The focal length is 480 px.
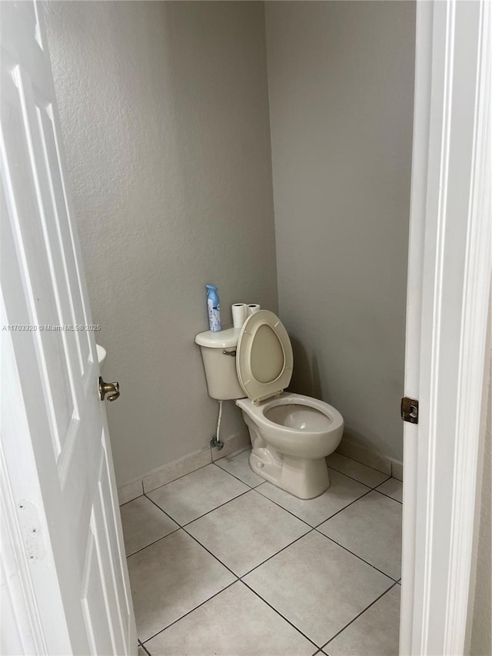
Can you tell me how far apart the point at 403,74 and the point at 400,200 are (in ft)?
1.57

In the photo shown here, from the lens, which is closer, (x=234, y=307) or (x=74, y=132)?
(x=74, y=132)

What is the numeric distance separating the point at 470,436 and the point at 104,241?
62.5 inches

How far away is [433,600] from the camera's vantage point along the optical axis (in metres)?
1.08

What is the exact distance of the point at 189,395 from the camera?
7.97 feet

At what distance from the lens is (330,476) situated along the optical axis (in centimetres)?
239

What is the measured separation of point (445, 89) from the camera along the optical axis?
82 centimetres

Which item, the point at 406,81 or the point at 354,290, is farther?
the point at 354,290

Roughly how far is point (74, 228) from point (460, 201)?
2.73 ft

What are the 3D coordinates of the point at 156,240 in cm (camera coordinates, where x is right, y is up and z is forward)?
(-40, 39, 217)

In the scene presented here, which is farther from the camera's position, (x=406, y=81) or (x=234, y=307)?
(x=234, y=307)

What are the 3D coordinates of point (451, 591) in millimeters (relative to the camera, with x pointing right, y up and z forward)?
(446, -571, 1052)

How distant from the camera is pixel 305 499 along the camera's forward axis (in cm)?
221

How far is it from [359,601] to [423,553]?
0.76 metres

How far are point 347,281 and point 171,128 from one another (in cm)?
106

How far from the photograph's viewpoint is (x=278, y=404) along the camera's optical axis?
2400 mm

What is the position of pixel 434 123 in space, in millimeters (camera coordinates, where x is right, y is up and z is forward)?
(331, 359, 850)

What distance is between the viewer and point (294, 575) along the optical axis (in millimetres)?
1798

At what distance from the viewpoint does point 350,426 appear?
2.51m

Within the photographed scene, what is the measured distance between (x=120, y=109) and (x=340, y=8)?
1021 millimetres

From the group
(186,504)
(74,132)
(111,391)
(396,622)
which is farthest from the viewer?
(186,504)

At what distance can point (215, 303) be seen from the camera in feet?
7.66

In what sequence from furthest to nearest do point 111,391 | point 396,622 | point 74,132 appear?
point 74,132, point 396,622, point 111,391
